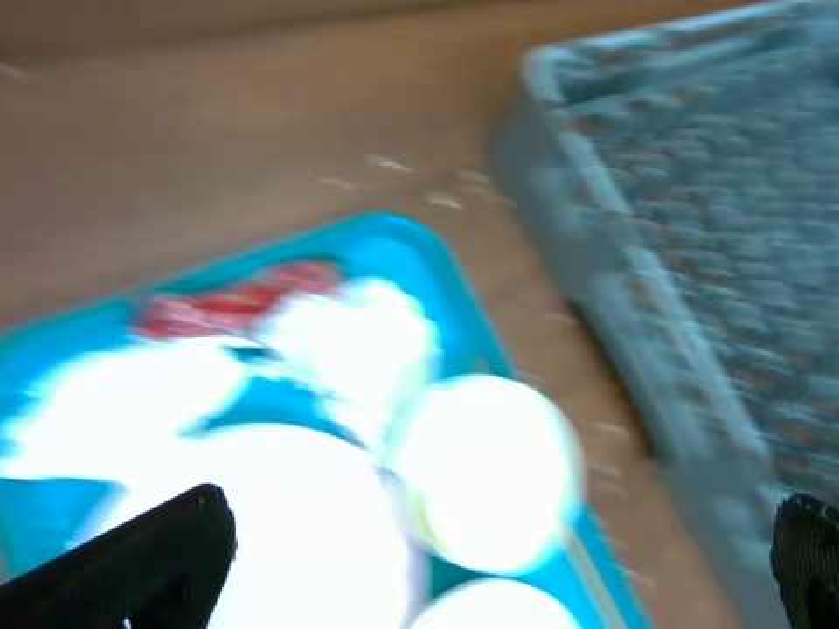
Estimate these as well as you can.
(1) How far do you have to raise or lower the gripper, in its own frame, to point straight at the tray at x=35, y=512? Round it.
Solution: The gripper should go 16 cm down.
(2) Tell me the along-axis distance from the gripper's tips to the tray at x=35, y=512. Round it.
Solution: About 16 cm along the axis.
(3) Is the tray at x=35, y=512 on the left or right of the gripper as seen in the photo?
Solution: For the tray at x=35, y=512, it's left.
